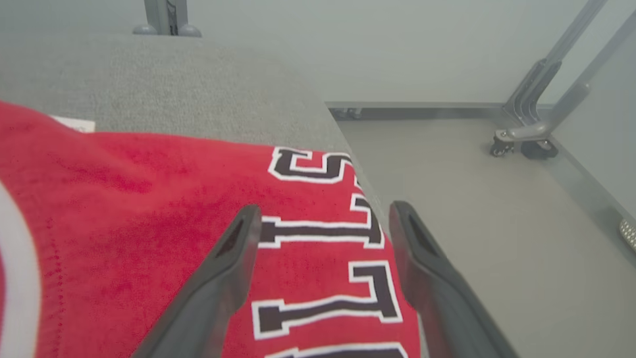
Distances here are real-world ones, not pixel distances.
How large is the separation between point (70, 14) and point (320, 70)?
450 millimetres

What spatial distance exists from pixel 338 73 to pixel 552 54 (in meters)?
0.55

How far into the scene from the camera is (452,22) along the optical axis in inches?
27.40

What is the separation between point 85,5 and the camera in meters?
0.50

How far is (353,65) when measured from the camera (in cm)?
73.0

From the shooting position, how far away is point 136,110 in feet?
0.80

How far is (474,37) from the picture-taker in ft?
2.40

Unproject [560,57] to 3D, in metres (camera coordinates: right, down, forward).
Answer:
(0.604, -0.303, 0.793)

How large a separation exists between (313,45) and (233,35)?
16.2 cm

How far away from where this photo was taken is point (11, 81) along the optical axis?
244 millimetres

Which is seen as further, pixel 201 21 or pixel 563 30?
pixel 563 30

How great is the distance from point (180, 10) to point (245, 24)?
11.0cm

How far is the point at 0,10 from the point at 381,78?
69.9cm

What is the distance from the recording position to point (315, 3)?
605 mm

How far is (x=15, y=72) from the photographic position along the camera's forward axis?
0.25 m

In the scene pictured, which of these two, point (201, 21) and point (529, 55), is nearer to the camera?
point (201, 21)

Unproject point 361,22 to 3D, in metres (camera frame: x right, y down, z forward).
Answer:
(0.088, -0.316, 0.658)

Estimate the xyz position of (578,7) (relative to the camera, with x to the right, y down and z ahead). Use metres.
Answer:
(0.607, -0.401, 0.736)

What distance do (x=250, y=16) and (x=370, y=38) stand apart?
25.4cm

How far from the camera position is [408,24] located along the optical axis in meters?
0.68
